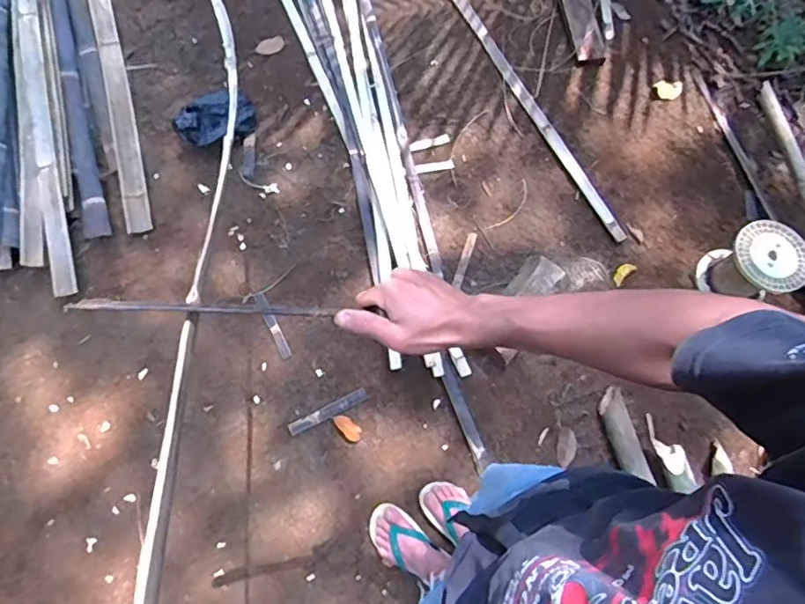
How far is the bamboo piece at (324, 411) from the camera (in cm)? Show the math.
Endpoints: (289, 432), (366, 392)
True size ≈ 22.8 cm
Size in pixels = √((366 − 289)² + (432 − 392)²) = 87 px
Focal length ≈ 580 px
Distance from the camera = focal length × true size / size in pixels = 580 × 22.8 / 87 = 152.0 cm
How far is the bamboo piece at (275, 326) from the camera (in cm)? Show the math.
Endpoints: (257, 293), (288, 359)
True size ≈ 19.8 cm
Size in pixels = √((288 − 257)² + (359 − 293)²) = 73 px
Distance from the camera = focal length × true size / size in pixels = 580 × 19.8 / 73 = 157.3 cm
